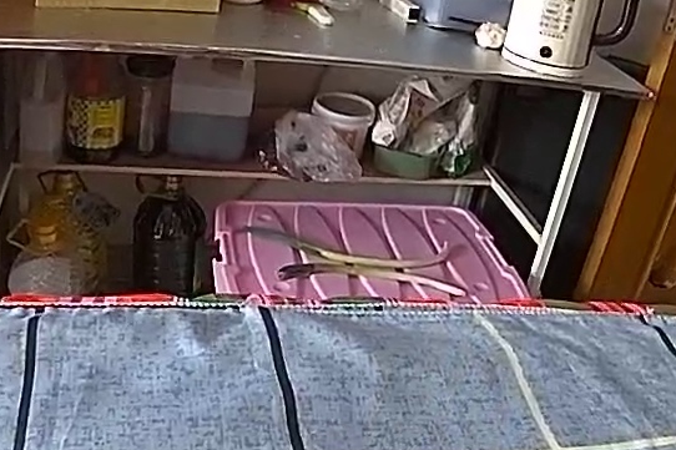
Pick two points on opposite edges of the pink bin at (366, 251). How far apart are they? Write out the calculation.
Real size ~ 53.9 cm
Edges: (214, 250), (498, 252)
Size in the image = sqrt((498 - 214)**2 + (252 - 250)**2) = 284 px
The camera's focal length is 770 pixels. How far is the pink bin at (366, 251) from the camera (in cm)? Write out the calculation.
Distance from the camera = focal length * real size / size in the image = 770 * 53.9 / 284 = 146.1 cm
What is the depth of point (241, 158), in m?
1.495
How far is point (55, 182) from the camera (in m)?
1.387
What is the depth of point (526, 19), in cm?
119.5
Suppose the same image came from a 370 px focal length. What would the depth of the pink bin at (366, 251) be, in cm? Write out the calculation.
Distance from the camera = focal length * real size / size in the image = 370 * 53.9 / 284 = 70.2 cm
